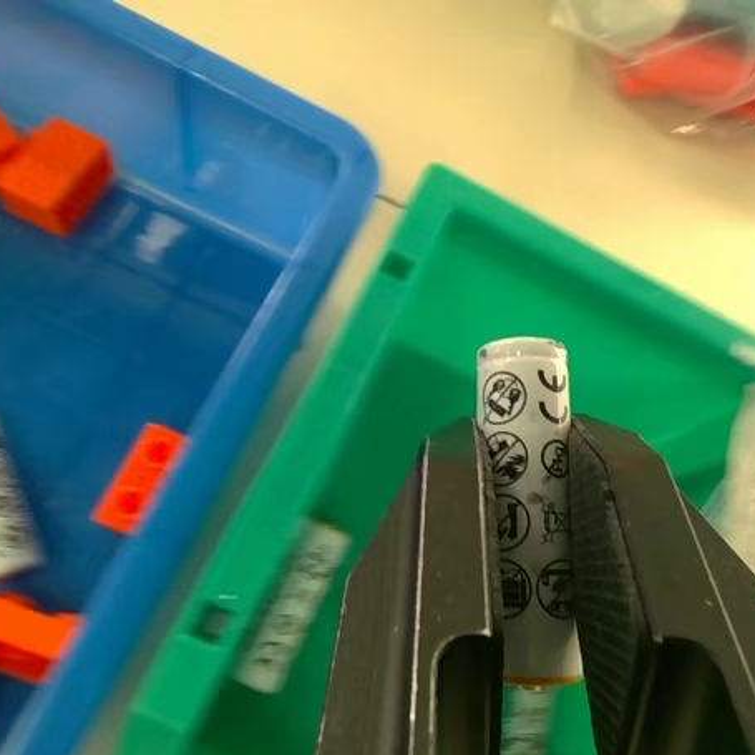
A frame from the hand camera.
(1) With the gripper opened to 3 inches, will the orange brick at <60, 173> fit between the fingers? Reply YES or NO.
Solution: YES
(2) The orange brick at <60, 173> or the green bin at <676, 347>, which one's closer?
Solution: The green bin
